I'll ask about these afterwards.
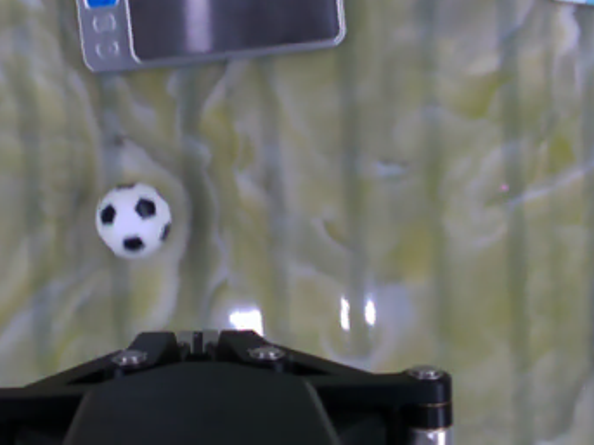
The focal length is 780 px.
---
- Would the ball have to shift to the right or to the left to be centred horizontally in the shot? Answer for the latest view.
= right
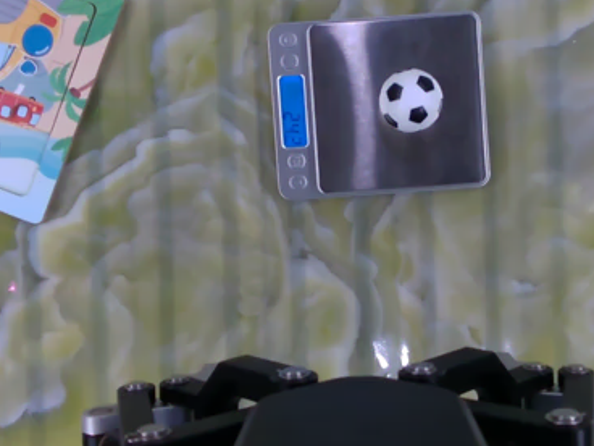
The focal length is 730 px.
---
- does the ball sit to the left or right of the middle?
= right
